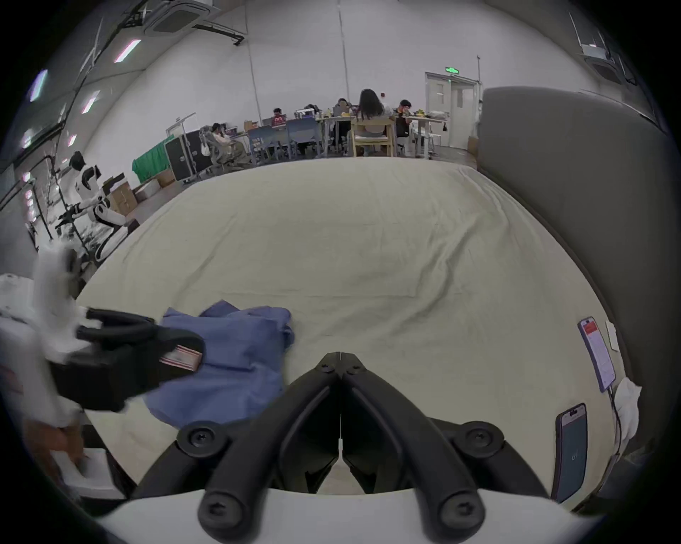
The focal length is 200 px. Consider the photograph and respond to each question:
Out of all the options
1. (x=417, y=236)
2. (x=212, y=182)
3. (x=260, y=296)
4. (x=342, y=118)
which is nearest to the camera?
(x=260, y=296)

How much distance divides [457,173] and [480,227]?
55.2 cm

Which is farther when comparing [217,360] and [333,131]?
[333,131]

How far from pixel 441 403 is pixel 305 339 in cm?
19.9

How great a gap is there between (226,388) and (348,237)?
375mm

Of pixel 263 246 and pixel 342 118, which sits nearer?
pixel 263 246

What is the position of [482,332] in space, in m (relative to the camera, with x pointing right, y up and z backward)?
(0.215, -0.091, -0.247)

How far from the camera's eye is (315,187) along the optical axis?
2.315 feet

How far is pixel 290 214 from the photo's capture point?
1.818 ft

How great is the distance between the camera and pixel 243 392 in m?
0.141

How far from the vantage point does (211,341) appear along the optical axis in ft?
0.537

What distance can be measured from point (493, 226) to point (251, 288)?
617 millimetres

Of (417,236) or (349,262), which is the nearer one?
(349,262)

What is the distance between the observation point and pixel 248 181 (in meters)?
0.907

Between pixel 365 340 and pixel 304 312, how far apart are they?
0.106 metres

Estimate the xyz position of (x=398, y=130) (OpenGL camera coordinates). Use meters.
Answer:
(1.090, 2.645, -3.073)

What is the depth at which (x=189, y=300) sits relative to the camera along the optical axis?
0.340 m

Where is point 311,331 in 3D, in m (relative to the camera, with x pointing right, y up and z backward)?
(-0.042, -0.085, -0.281)

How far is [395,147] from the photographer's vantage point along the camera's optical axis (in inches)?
100.80

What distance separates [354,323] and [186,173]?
5.784 meters

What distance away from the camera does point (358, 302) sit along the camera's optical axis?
0.313 m

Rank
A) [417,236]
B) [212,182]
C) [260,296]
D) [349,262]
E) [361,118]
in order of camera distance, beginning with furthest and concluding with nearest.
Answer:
[361,118] > [212,182] > [417,236] > [349,262] > [260,296]

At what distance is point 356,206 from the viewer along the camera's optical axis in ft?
1.826
